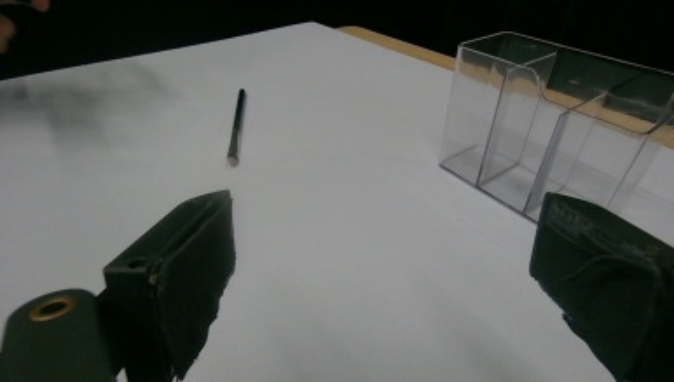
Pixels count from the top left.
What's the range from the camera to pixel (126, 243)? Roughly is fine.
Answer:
26 cm
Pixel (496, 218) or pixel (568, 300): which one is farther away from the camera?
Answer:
pixel (496, 218)
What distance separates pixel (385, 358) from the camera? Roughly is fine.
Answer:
19 cm
